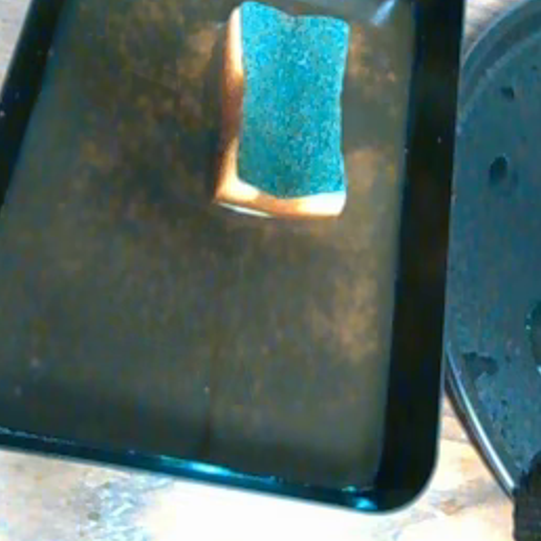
[request] Does dragging the small rectangular black tray near (166, 336) leftward take it away from the middle of the image?
[reply] Yes
[request] In photo terms, if a rope tied to the small rectangular black tray near (166, 336) is pulled leftwards, does the small rectangular black tray near (166, 336) move away from the centre or toward the centre?
[reply] Away from the centre
